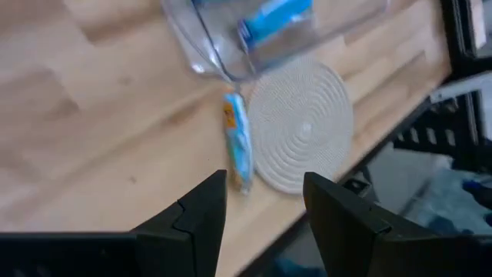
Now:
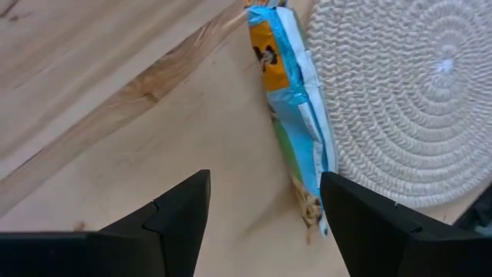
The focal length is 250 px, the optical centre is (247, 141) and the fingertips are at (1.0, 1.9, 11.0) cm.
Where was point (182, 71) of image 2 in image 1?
[191, 113]
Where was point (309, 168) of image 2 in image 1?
[241, 163]
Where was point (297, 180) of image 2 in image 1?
[235, 168]
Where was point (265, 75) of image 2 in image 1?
[227, 122]
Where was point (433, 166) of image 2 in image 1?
[299, 173]
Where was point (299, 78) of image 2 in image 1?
[241, 125]
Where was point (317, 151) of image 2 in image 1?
[245, 156]
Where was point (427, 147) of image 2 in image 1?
[297, 163]
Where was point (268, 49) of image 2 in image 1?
[230, 112]
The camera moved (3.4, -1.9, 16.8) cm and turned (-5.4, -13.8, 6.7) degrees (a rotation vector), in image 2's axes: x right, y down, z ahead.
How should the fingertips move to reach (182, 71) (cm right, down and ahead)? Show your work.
Match in image 1: (191, 113)
Lens distortion: small
Corrected for the turn = (191, 113) rotated by (5.4, 13.8, -6.7) degrees = (247, 93)
Parallax in x = 247 - 182 = 65 px
Pixels from centre = 247 - 247 = 0 px
Depth = (focal length * move right - pixels from centre * move ahead) / parallax = (250 * 3.4 - 0 * 16.8) / 65 = (850 - 0) / 65 = 850 / 65 = 13.1 cm
Right of the camera = (x - centre x) * depth / focal length = (182 - 247) * 13.1 / 250 = -3.4 cm
Down from the camera = (y - centre y) * depth / focal length = (71 - 141) * 13.1 / 250 = -3.7 cm
Offset = (right, down, depth) - fingertips = (-3.4, -3.7, 13.1) - (1.0, 1.9, 11.0) = (-4.4, -5.6, 2.1) cm
Between the fingers? no
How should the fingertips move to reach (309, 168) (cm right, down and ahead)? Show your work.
Match in image 1: (241, 163)
Lens distortion: small
Corrected for the turn = (241, 163) rotated by (5.4, 13.8, -6.7) degrees = (303, 137)
Parallax in y = 137 - 168 = -31 px
Pixels from centre = 137 - 141 = -4 px
Depth = (focal length * move down - pixels from centre * move ahead) / parallax = (250 * (-1.9) - (-4) * 16.8) / (-31) = (-475 - (-67.2)) / (-31) = -407.8 / (-31) = 13.2 cm
Right of the camera = (x - centre x) * depth / focal length = (309 - 247) * 13.2 / 250 = 3.3 cm
Down from the camera = (y - centre y) * depth / focal length = (168 - 141) * 13.2 / 250 = 1.4 cm
Offset = (right, down, depth) - fingertips = (3.3, 1.4, 13.2) - (1.0, 1.9, 11.0) = (2.3, -0.5, 2.2) cm
Between the fingers? no
